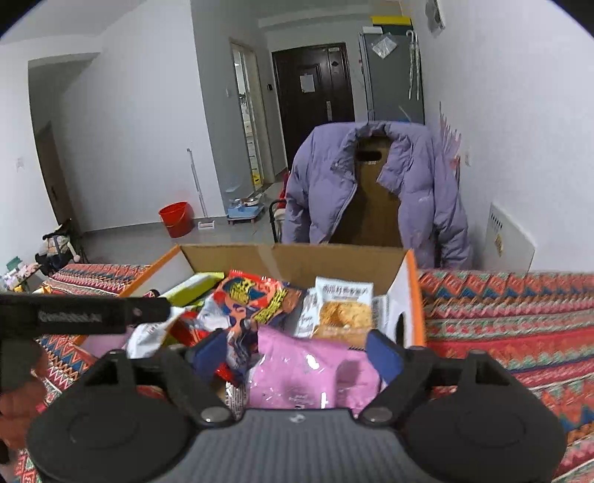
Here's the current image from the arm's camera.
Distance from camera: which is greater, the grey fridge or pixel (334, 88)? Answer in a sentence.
Between the grey fridge and pixel (334, 88), the greater distance from the camera belongs to pixel (334, 88).
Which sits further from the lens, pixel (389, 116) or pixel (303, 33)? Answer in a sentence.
Measured from the camera, the farther of pixel (303, 33) and pixel (389, 116) is pixel (303, 33).
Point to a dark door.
(315, 93)
